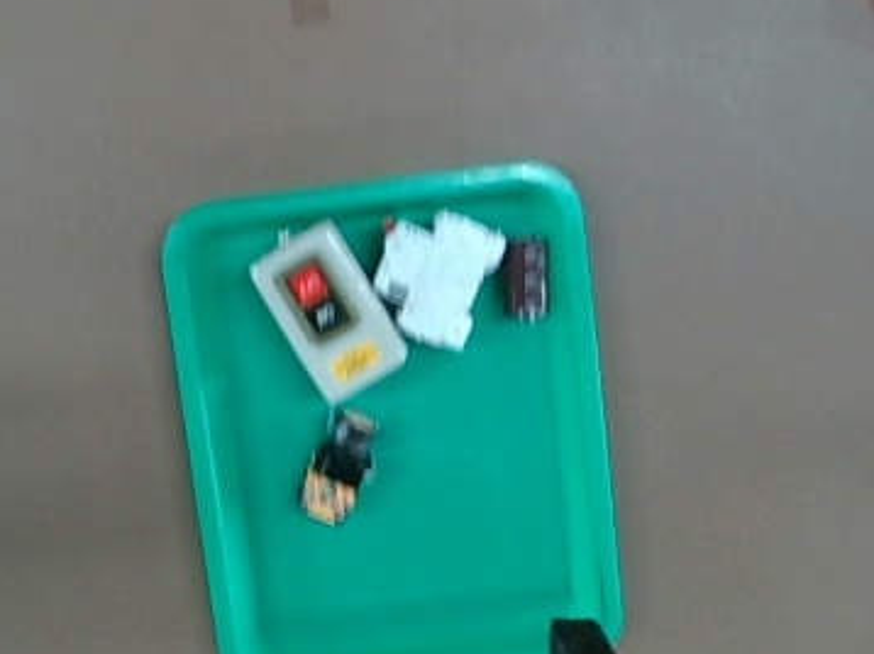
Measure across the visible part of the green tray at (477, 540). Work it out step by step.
Physical size ≈ 26.2 cm
Opposite edges: (192, 460), (601, 409)
Size in the image = √((601 − 192)² + (460 − 409)²) = 412 px
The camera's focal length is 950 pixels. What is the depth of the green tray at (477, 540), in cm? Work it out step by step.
Depth = focal length × physical size / size in the image = 950 × 26.2 / 412 = 60.4 cm
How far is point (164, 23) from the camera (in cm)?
59.6
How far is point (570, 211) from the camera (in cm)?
58.8
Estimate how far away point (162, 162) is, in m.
0.606
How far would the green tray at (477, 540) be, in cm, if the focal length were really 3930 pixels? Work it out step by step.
Depth = focal length × physical size / size in the image = 3930 × 26.2 / 412 = 249.9 cm
